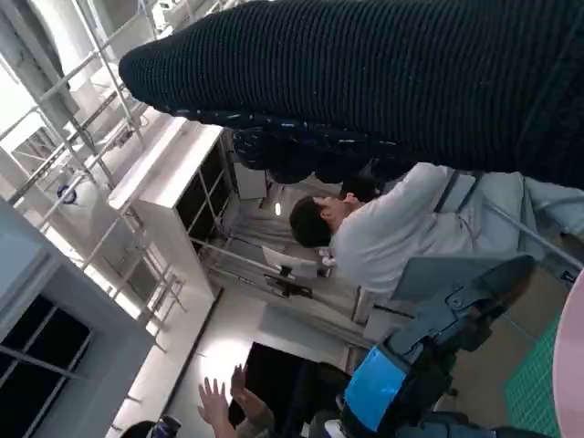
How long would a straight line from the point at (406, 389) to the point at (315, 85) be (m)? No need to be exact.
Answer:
about 0.19 m
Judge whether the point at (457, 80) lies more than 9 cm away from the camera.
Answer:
no
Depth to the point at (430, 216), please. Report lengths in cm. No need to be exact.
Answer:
about 107 cm
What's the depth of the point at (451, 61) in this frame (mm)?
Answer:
about 62 mm
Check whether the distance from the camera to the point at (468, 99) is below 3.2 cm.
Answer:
no
